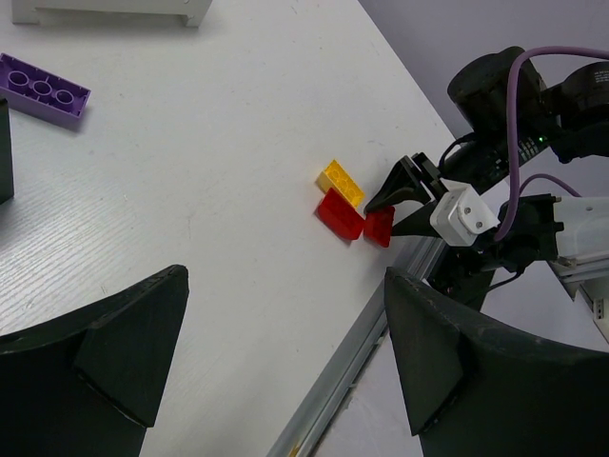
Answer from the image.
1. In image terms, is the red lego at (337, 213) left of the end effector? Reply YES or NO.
NO.
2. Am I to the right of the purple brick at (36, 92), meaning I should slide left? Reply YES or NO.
YES.
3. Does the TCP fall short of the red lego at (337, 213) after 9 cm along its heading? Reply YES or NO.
YES.
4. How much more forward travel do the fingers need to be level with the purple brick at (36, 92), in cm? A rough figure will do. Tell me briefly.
19 cm in the pointing direction.
